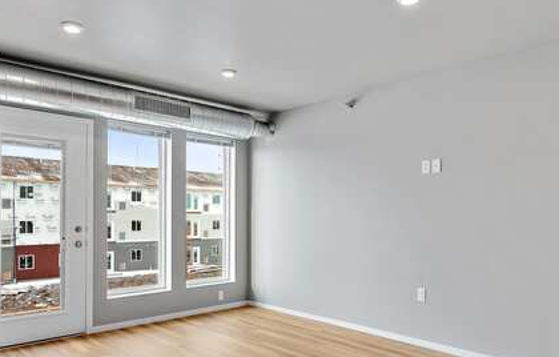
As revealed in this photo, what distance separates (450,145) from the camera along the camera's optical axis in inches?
167

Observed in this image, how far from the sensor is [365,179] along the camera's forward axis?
16.0ft

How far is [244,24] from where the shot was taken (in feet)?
10.8

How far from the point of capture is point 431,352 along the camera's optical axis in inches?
161

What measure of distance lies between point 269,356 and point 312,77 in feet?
8.92

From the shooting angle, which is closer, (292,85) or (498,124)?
(498,124)

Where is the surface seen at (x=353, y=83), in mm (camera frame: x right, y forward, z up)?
(760, 4742, 981)

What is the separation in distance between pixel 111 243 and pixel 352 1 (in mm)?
3501

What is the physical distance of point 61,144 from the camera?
445 centimetres

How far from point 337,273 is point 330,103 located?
1992mm

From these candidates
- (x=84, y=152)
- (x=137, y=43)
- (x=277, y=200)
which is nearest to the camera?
(x=137, y=43)

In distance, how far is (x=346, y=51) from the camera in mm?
3835

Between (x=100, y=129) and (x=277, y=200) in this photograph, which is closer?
(x=100, y=129)

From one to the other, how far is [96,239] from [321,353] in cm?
261

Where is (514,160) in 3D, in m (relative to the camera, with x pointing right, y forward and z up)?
(1.95, 3.81, 0.14)

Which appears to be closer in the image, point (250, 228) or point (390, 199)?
point (390, 199)

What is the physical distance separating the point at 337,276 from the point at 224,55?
2.72 metres

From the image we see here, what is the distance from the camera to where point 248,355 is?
3886 mm

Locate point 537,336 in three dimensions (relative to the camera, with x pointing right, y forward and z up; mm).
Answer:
(2056, 3570, -1269)

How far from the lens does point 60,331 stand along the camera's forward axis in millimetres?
4296

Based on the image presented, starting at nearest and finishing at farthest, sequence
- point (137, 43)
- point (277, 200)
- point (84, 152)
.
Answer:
point (137, 43) < point (84, 152) < point (277, 200)

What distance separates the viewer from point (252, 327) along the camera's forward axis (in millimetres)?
4884

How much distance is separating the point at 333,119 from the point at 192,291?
273 cm
